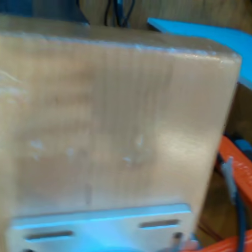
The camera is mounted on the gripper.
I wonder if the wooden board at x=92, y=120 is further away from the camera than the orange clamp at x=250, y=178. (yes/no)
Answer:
no
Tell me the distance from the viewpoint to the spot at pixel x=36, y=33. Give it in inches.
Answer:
6 in
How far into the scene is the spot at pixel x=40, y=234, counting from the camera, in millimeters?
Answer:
214 mm
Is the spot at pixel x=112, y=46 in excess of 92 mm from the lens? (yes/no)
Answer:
yes
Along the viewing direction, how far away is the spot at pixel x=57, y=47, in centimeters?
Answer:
17 cm
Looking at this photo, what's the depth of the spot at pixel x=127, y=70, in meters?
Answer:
0.18 m
